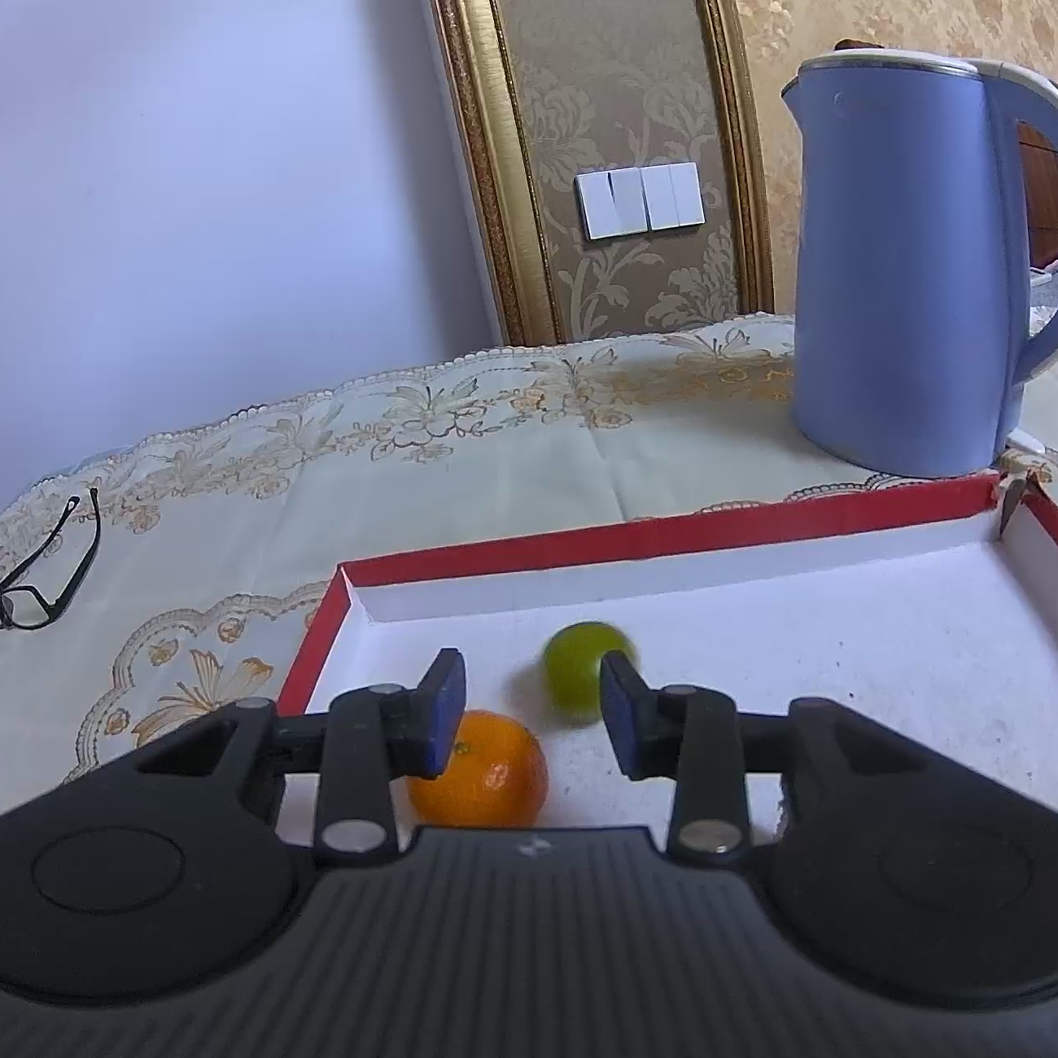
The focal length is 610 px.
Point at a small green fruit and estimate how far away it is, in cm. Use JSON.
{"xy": [582, 666], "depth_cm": 19.3}
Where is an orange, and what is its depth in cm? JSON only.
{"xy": [481, 778], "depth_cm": 15.9}
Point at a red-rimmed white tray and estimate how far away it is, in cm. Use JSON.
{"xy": [712, 536], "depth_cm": 24.1}
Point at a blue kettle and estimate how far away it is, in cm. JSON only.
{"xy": [924, 269], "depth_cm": 23.4}
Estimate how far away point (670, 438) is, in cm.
36.7
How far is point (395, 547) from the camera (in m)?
0.322
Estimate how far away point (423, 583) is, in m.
0.259
